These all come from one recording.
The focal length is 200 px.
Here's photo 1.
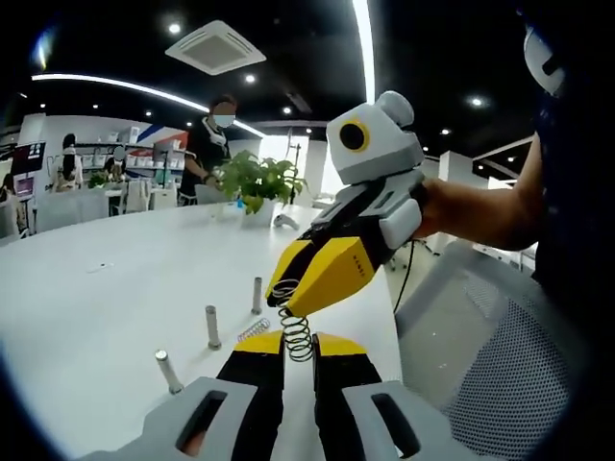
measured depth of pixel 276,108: 394.0cm
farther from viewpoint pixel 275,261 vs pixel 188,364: pixel 275,261
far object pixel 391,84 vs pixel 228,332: pixel 391,84
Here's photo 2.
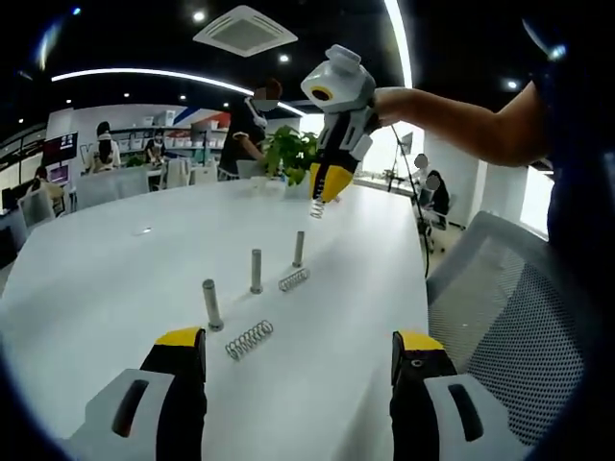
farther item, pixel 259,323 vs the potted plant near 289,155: the potted plant near 289,155
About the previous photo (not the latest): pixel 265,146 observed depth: 513.2cm
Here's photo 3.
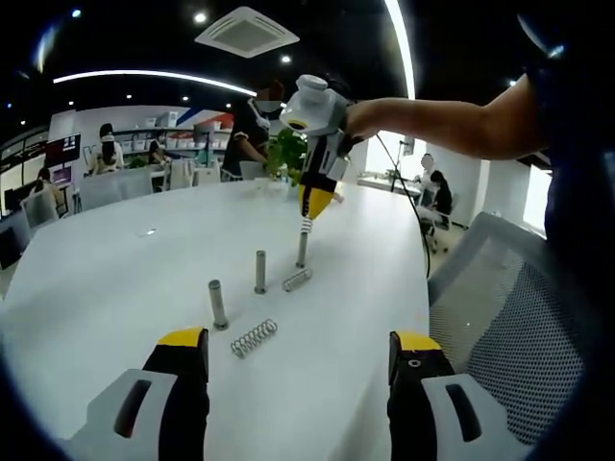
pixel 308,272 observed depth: 30.9cm
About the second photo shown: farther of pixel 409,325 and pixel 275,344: pixel 409,325
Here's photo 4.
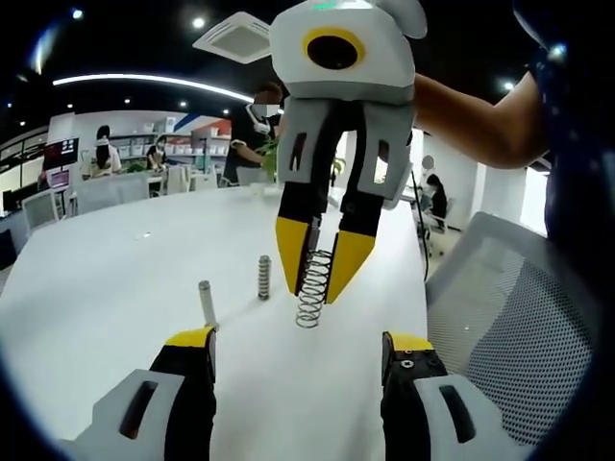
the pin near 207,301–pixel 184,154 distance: 494.4cm
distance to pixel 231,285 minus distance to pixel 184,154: -353.8cm
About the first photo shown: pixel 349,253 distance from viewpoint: 9.6cm
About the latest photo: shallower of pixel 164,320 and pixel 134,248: pixel 164,320
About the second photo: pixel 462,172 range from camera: 350.0cm
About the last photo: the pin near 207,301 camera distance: 16.8cm
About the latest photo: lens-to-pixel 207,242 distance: 39.7cm
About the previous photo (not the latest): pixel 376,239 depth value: 49.6cm
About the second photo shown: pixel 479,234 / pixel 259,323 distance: 35.1cm
